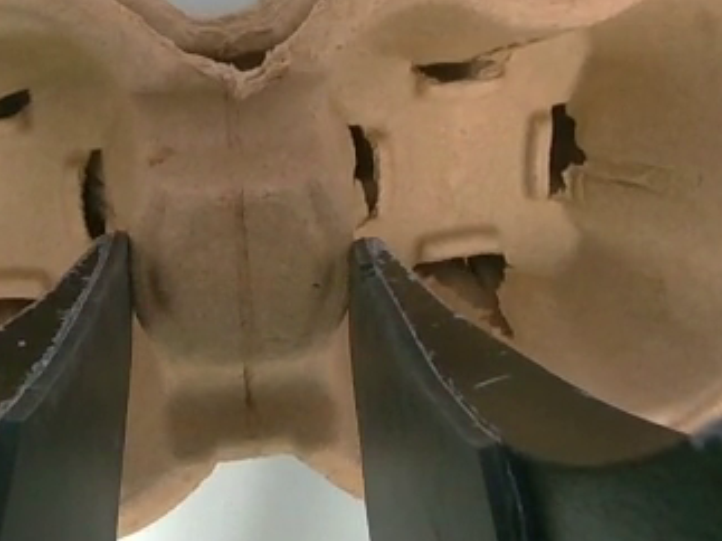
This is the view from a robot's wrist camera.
Do I correct left or right to get aligned with the cup tray seen at <597, 126>?

Right, as far as I can tell.

Are you pointing at the brown pulp cup carrier seen at <240, 115> closely enough that the miss is under 1 centimeter? True or false?

false

Where along the depth axis is the cup tray seen at <597, 126>, counting from the camera?

Approximately 18.5 centimeters.

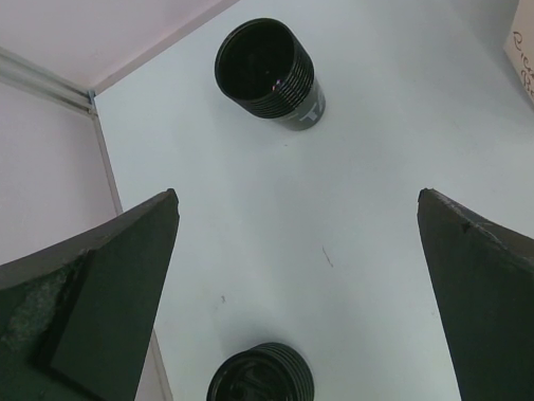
Do I correct left or right to get aligned with the open black cup seen at <268, 73>?

Left, as far as I can tell.

Where along the depth axis is the open black cup seen at <268, 73>, counting from the camera?

Approximately 46.9 centimeters.

